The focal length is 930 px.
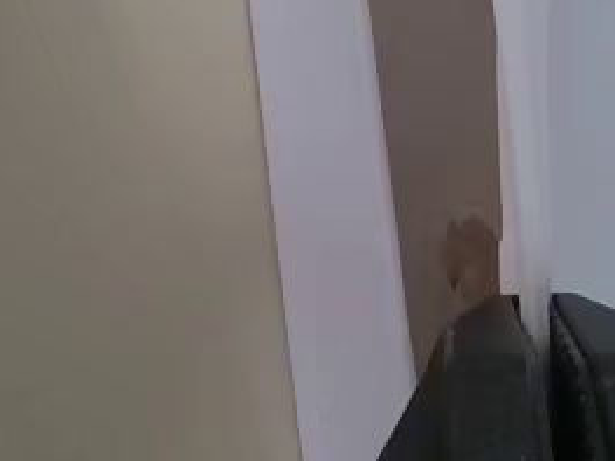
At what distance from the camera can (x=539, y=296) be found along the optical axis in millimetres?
87

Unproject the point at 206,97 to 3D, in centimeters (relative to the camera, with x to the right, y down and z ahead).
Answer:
(-1.5, -2.0, 14.4)

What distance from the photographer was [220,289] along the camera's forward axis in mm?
140

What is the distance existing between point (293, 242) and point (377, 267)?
2.5cm

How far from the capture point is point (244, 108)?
14.8cm

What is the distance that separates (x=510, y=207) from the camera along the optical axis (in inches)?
3.48

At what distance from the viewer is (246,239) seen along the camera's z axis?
0.144 meters

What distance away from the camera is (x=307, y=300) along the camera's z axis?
142mm

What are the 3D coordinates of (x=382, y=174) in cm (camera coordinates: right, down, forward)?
(1.1, -0.8, 12.6)

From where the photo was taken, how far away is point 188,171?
140 millimetres

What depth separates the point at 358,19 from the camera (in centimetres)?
12.7

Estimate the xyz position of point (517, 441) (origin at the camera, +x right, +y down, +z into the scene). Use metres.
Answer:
(0.015, 0.015, 0.065)

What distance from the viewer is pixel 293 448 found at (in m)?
0.144
